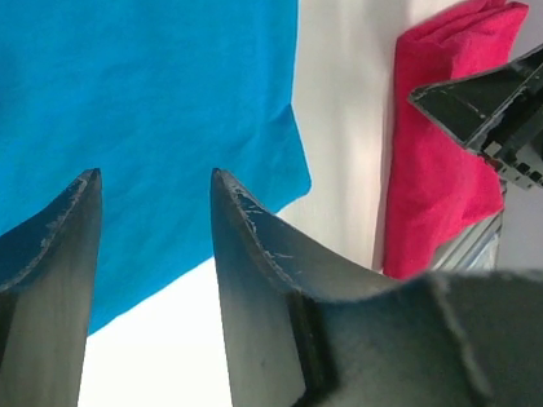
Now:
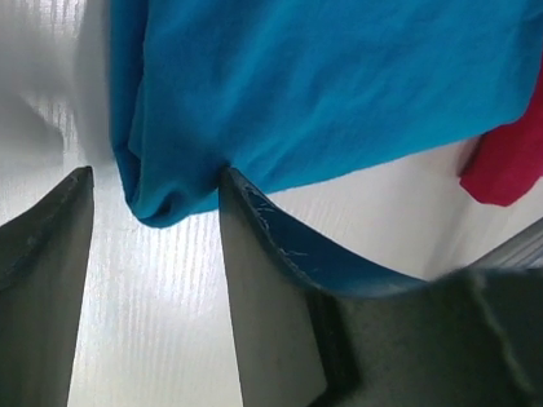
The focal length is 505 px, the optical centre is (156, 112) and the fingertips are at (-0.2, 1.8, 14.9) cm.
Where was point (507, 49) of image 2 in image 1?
[254, 154]
